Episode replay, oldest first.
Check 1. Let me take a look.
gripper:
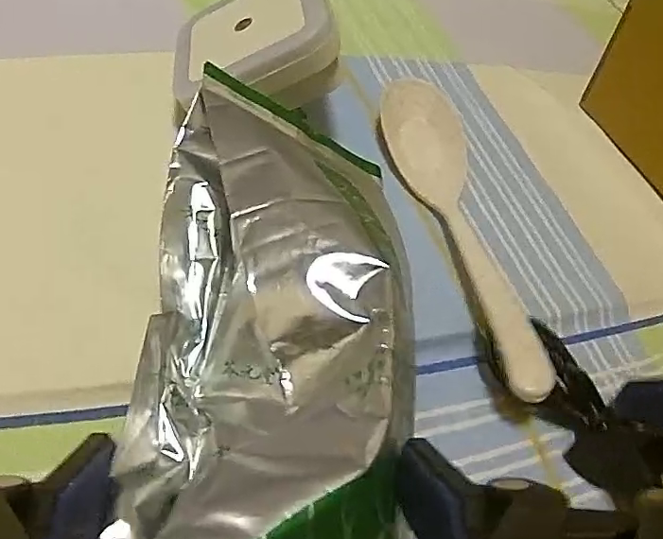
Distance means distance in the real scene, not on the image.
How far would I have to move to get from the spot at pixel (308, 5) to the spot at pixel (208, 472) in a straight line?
18.6 cm or so.
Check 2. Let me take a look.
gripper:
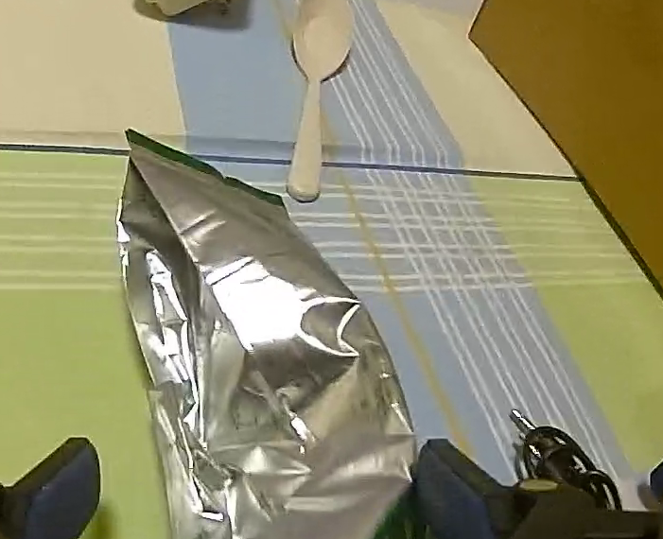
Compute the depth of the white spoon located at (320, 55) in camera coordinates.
Maybe 37.3 cm.
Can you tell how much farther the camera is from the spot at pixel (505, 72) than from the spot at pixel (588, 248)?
About 9.0 cm.
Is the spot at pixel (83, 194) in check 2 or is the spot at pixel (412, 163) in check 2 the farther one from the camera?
The spot at pixel (412, 163) in check 2 sits farther back.
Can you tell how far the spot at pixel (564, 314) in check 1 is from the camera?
Roughly 25.9 cm.
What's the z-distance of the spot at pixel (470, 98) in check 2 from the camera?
Maybe 40.9 cm.
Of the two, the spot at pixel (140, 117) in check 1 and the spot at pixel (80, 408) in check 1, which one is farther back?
The spot at pixel (140, 117) in check 1 sits farther back.
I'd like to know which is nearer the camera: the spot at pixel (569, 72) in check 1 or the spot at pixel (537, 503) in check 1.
That would be the spot at pixel (537, 503) in check 1.
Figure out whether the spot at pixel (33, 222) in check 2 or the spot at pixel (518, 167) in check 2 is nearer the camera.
Closer: the spot at pixel (33, 222) in check 2
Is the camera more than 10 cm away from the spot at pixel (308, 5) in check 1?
Yes.
